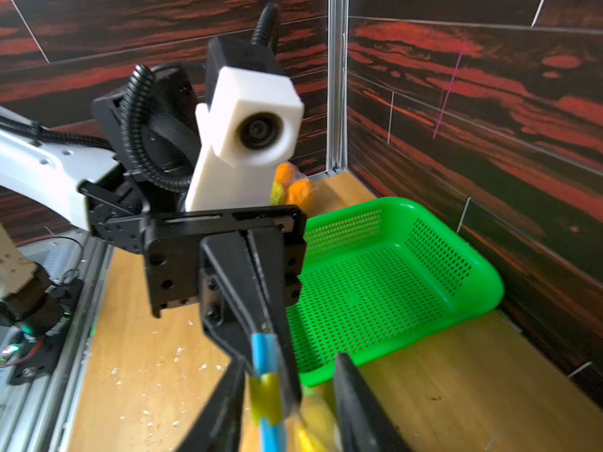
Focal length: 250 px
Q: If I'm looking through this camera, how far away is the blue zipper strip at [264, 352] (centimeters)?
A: Around 10.1 cm
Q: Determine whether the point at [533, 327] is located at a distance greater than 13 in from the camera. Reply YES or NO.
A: YES
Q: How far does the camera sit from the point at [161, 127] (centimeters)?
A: Around 15.8 cm
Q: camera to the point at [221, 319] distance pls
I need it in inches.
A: Around 5.7 in
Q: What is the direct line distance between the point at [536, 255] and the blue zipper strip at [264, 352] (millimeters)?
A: Around 440 mm
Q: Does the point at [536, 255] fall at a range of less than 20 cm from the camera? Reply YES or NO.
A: NO
